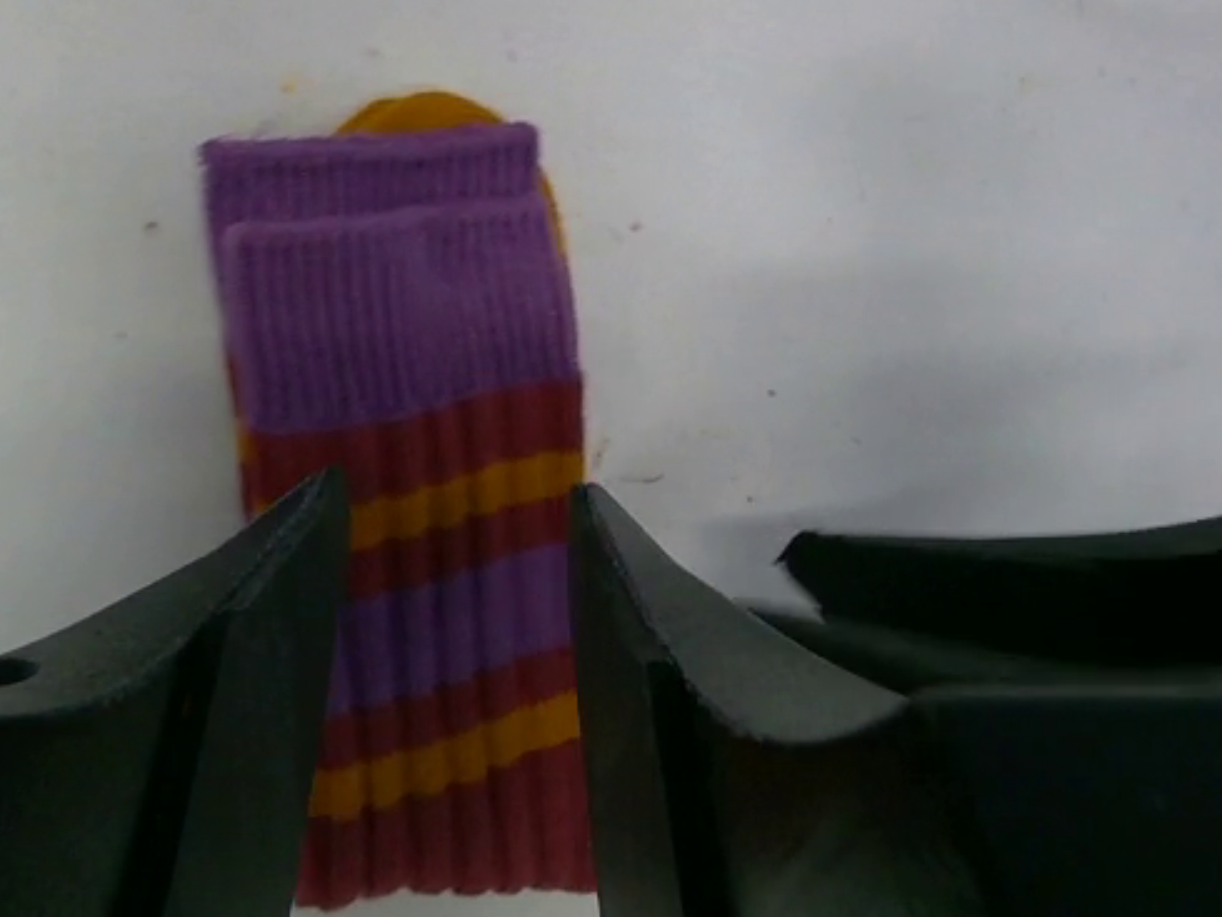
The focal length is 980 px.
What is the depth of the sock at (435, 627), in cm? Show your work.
Real size ≈ 16.1 cm
Opposite edges: (375, 141), (469, 892)
Size in the image = sqrt((469 - 375)^2 + (892 - 141)^2) = 757 px
Depth = focal length * real size / size in the image = 980 * 16.1 / 757 = 20.8 cm
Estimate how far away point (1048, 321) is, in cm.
35.2
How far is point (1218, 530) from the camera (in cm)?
17.9
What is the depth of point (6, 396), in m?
0.187
